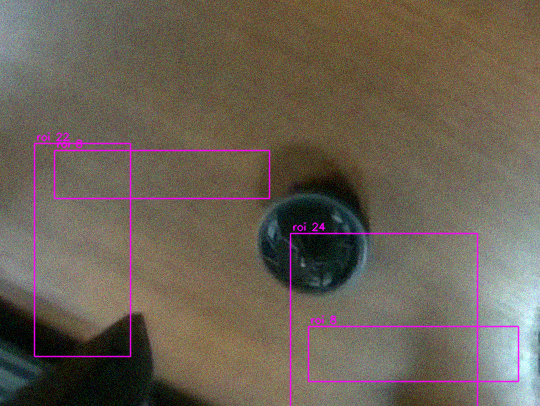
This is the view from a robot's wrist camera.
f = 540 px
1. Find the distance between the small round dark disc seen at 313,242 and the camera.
0.246 meters
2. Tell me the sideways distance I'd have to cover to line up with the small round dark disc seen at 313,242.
0.008 meters to the left
